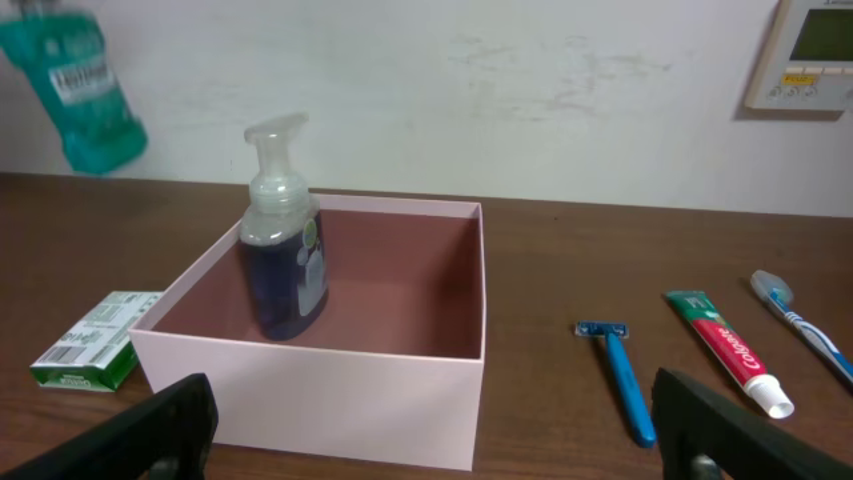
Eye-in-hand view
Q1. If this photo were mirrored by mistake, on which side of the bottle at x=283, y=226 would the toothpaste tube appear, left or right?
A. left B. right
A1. A. left

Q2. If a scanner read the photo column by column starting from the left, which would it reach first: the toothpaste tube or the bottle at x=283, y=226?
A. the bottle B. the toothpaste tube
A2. A. the bottle

